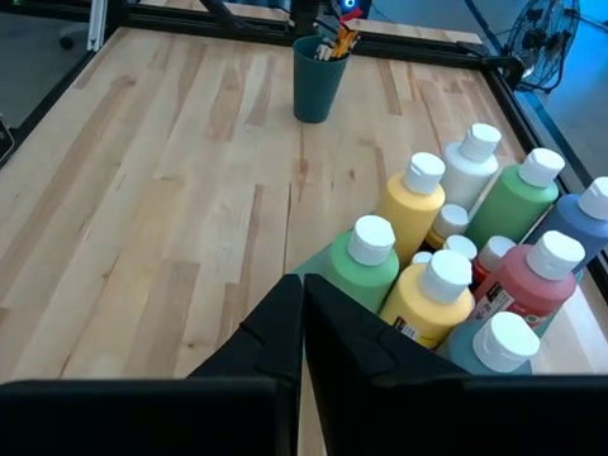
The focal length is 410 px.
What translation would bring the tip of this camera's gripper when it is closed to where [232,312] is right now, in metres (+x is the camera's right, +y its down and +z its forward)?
(-0.072, 0.065, 0.289)

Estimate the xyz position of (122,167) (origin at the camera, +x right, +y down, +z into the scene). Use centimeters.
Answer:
(-23.4, -7.7, 51.0)

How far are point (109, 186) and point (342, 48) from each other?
1.161 feet

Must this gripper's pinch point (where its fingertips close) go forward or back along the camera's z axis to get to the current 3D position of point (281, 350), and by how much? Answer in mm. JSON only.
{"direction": "back", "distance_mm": 44}

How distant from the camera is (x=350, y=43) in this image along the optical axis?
1.830 feet

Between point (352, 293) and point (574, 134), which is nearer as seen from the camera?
point (352, 293)

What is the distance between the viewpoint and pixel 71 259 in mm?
409

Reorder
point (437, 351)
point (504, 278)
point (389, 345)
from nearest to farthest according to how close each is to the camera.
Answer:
1. point (389, 345)
2. point (437, 351)
3. point (504, 278)

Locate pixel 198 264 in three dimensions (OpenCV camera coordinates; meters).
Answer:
(-0.113, 0.038, 0.431)

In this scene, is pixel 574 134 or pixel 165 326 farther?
pixel 574 134

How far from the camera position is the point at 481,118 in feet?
2.345

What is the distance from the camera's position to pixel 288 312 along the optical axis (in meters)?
0.081

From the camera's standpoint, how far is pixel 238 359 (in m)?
0.063

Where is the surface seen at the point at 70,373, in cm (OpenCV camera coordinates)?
(-20.0, 12.4, 33.6)

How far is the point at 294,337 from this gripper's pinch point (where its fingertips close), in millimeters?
39

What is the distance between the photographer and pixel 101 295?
388mm

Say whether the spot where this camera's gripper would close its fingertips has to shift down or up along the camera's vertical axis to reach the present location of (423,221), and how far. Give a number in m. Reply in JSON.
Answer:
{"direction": "up", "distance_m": 0.023}

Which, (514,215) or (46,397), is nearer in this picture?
(46,397)

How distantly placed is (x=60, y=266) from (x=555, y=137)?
102.51 inches

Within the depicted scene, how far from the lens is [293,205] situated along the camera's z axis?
1.672 ft

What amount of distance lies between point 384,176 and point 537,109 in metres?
2.448

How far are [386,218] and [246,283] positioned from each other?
0.161m

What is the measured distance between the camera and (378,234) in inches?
10.60

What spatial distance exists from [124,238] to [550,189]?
16.38 inches

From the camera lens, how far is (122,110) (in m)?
0.590

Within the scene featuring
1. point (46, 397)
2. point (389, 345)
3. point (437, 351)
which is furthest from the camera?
point (437, 351)

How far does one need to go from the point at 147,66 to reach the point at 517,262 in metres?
0.641
